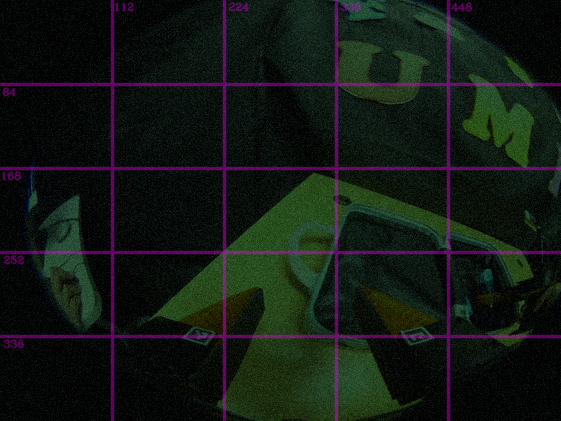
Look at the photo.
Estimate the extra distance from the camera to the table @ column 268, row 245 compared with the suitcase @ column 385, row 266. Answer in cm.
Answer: 7.1
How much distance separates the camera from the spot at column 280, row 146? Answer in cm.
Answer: 64.1
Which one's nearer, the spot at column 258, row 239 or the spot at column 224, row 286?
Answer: spot at column 224, row 286
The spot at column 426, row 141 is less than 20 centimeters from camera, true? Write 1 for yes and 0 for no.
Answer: 0
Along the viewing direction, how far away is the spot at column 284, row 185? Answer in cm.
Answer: 70.9
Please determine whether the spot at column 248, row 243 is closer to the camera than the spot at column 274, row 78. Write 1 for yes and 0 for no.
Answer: 1
